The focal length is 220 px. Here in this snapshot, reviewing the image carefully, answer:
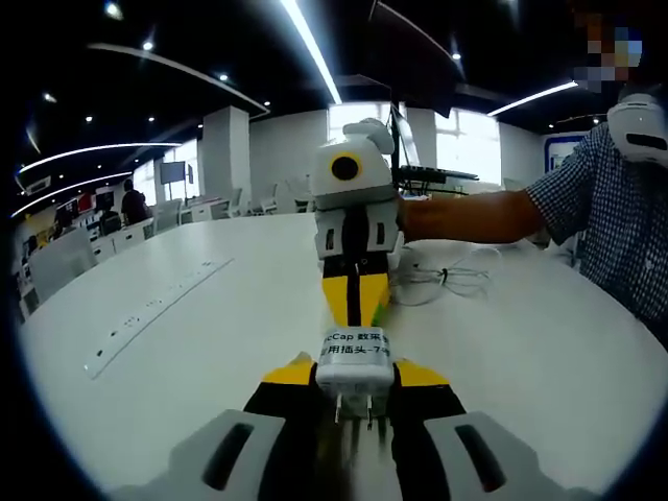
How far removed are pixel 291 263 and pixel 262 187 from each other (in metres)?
5.448

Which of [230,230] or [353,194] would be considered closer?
[353,194]

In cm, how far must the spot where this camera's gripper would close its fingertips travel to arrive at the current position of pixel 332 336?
2.2

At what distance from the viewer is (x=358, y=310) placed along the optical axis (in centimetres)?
16.4

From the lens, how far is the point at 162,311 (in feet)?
0.635

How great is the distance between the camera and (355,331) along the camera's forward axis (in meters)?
0.108

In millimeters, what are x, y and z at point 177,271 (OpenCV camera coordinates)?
(-306, 28, 310)

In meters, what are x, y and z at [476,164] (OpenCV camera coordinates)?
(2.853, -2.044, 3.970)

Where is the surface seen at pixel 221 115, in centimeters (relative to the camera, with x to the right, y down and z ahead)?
(-247.7, -277.5, 313.4)

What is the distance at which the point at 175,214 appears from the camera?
2018 mm

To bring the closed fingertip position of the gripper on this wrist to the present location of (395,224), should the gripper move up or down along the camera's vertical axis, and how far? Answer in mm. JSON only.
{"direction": "up", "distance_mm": 81}

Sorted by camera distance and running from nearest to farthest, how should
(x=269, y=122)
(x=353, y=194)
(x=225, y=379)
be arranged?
1. (x=225, y=379)
2. (x=353, y=194)
3. (x=269, y=122)

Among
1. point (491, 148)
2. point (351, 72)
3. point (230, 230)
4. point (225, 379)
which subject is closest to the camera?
point (225, 379)

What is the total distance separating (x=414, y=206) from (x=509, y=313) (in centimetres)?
20.8

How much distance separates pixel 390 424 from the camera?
93 mm

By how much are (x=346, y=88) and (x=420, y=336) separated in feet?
16.741

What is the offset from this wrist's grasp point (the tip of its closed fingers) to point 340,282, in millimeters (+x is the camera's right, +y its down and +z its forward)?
(-3, -30, 54)

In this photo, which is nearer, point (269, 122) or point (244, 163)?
point (244, 163)

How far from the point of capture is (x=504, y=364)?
0.119 metres

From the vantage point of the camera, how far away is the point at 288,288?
253 millimetres

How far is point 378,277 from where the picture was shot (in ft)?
0.573

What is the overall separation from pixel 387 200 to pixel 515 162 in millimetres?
5642

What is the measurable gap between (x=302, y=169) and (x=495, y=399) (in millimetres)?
5304

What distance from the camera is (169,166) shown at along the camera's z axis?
274.1cm

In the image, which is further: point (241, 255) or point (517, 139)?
point (517, 139)

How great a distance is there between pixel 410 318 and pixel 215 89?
14.351 feet

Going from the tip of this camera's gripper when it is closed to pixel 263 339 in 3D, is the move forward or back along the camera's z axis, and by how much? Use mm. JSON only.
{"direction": "forward", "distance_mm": 44}
